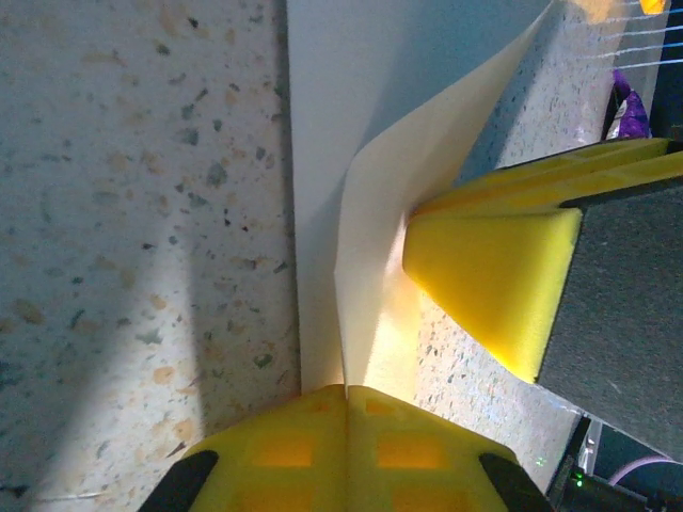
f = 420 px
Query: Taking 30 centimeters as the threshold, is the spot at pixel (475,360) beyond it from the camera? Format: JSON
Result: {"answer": false}
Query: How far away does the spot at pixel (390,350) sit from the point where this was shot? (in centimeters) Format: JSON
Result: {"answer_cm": 11.0}
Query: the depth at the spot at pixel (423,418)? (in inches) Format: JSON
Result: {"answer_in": 2.9}
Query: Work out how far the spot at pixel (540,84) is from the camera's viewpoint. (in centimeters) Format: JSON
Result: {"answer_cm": 17.0}
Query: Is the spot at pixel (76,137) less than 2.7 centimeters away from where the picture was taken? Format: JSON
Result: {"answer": false}
